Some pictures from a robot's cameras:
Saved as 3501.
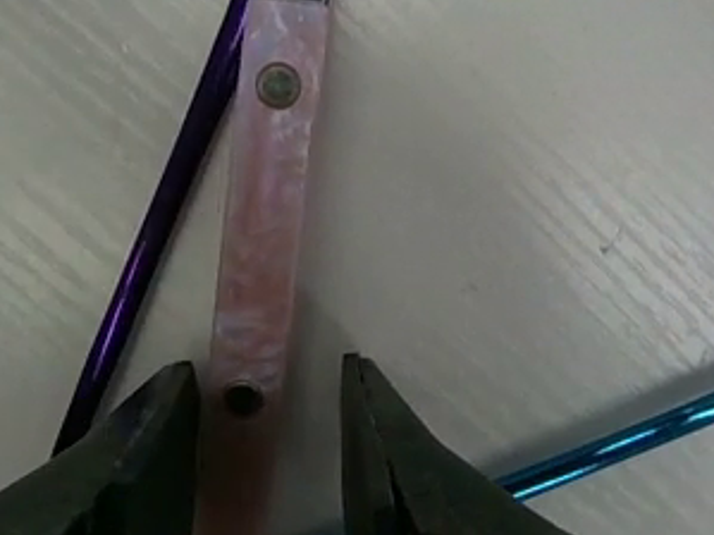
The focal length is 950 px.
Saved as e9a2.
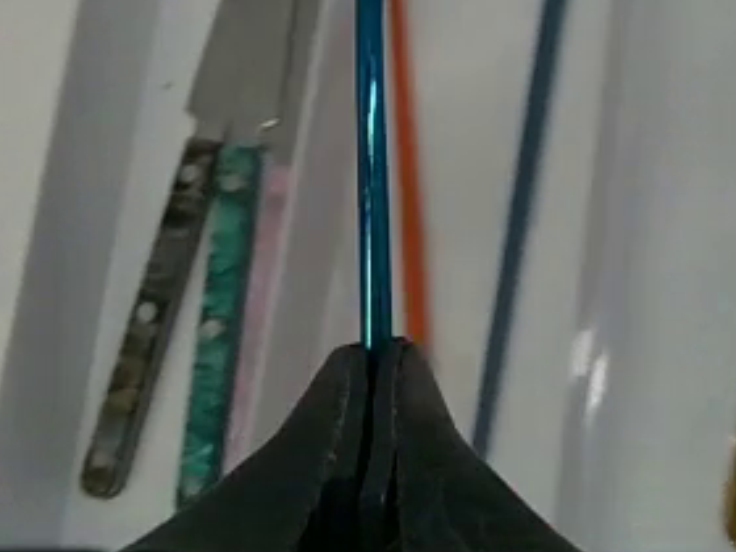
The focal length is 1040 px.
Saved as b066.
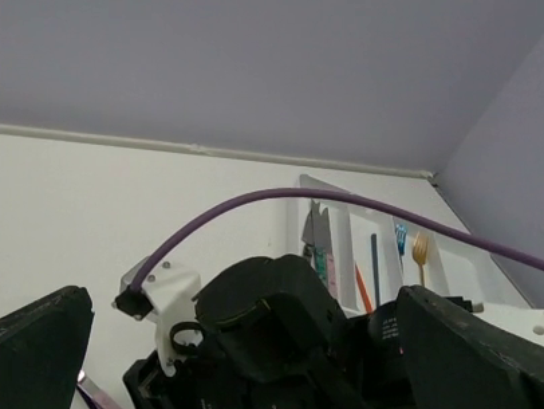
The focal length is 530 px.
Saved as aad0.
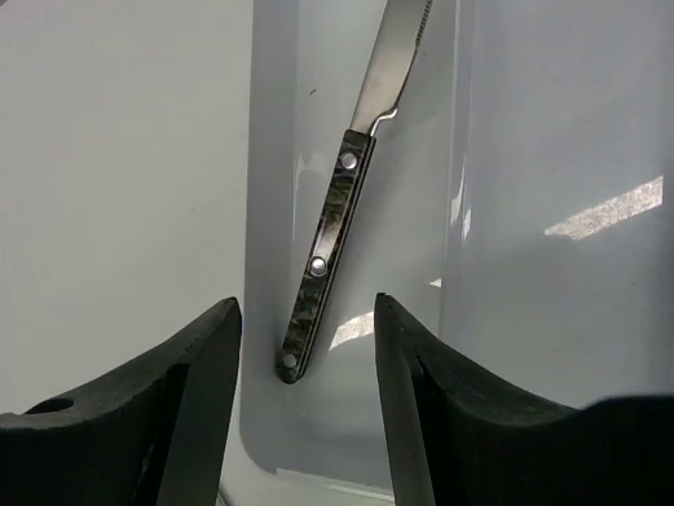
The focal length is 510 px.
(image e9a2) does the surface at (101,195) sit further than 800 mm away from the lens Nope
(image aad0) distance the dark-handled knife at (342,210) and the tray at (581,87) About 107 mm apart.
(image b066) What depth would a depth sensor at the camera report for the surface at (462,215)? About 1062 mm from the camera.
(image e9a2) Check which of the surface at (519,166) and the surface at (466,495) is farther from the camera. The more distant is the surface at (519,166).
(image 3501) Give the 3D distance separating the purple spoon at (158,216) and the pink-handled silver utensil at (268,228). It comes to 19 mm.
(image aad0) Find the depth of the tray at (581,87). 199 mm or so.
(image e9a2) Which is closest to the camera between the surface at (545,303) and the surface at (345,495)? The surface at (345,495) is closest.
